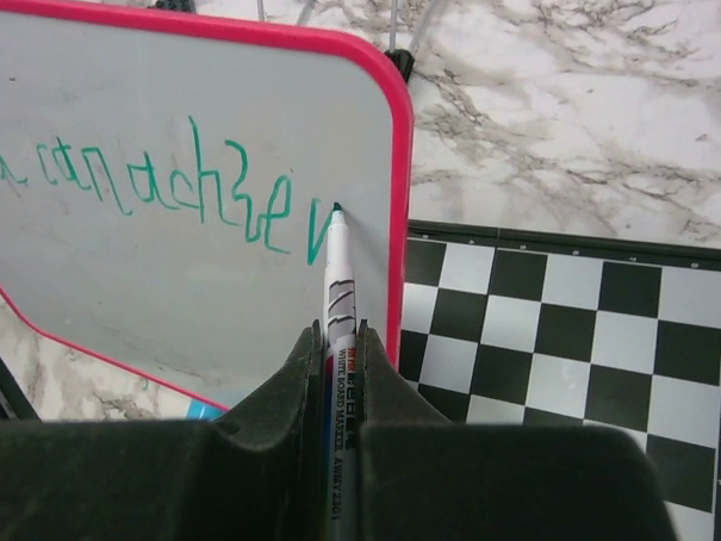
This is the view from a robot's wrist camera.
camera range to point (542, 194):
14.4 inches
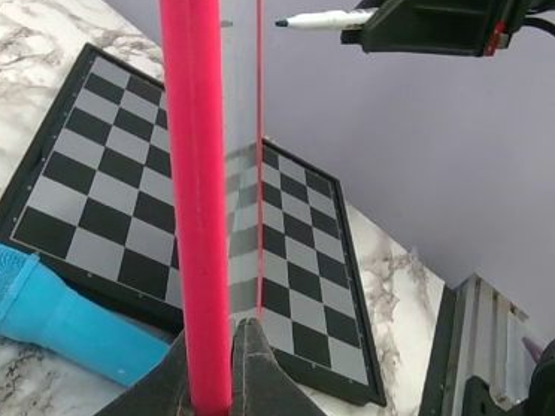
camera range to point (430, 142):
28.3 inches
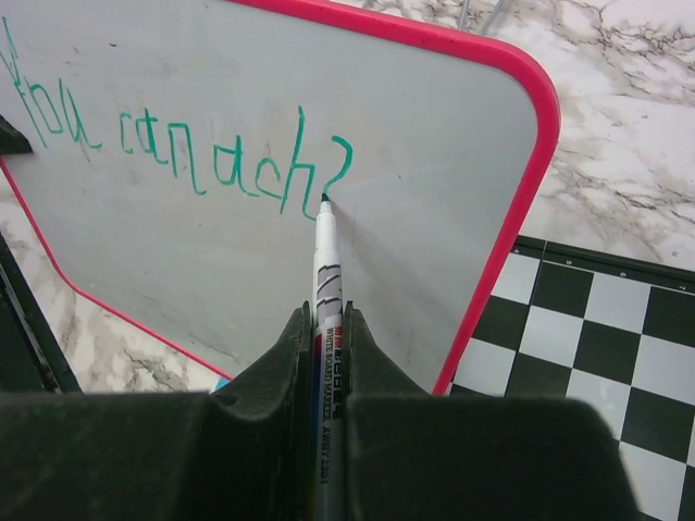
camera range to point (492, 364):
12.0 inches
